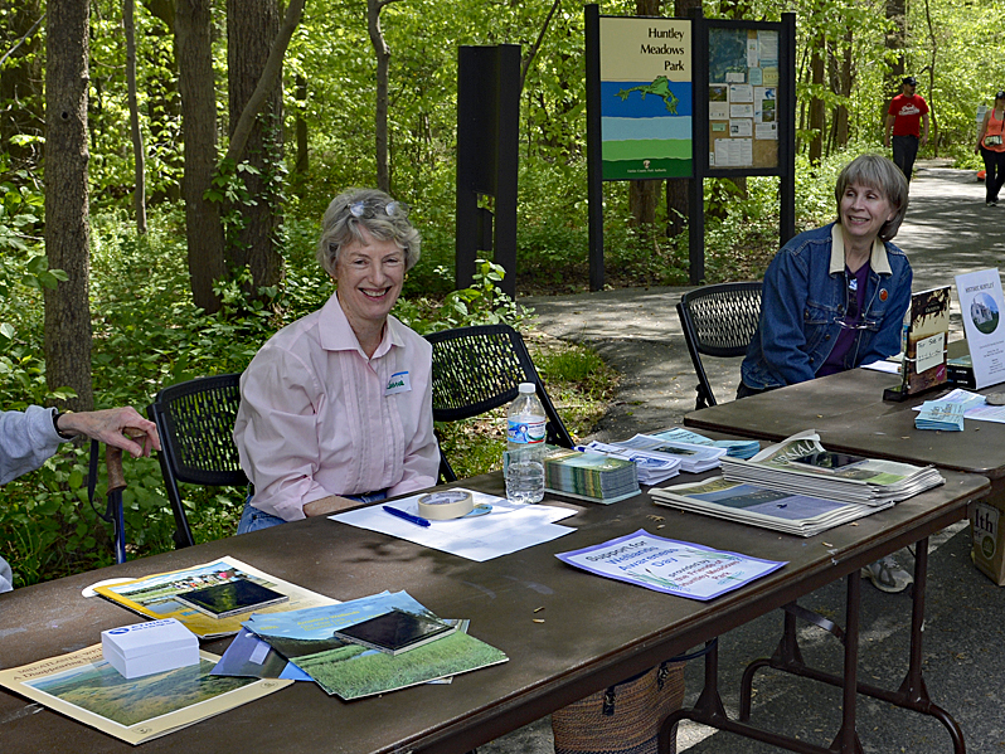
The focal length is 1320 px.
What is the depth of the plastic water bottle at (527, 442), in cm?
294.1
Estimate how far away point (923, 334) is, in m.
4.00
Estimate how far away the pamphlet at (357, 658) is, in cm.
194.5
